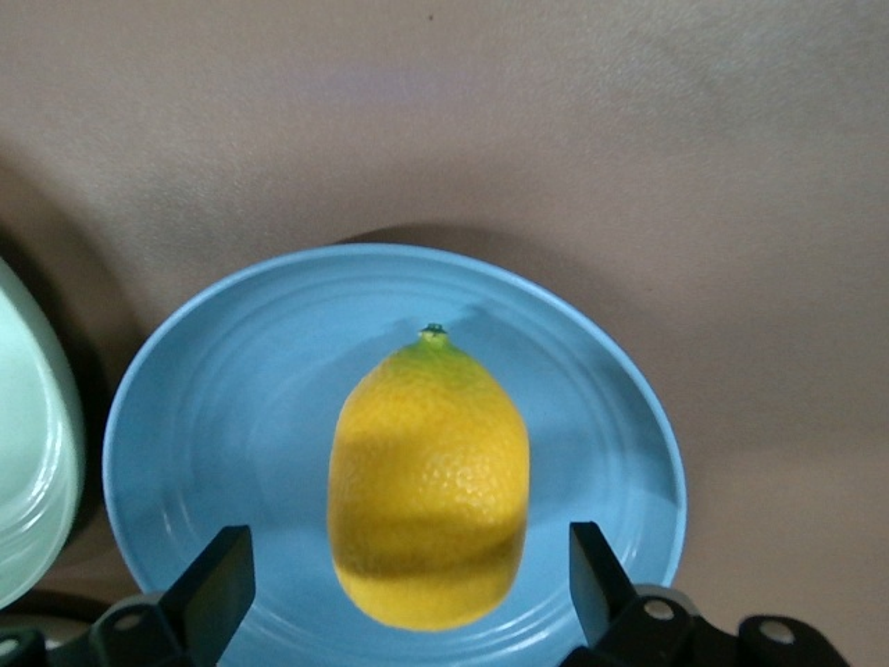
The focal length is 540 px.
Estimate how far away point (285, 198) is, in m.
0.170
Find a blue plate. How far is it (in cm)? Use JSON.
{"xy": [195, 416], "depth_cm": 18.5}
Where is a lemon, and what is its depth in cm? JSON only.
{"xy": [427, 480], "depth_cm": 14.0}
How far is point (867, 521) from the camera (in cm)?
19.7
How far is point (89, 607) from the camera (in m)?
0.248
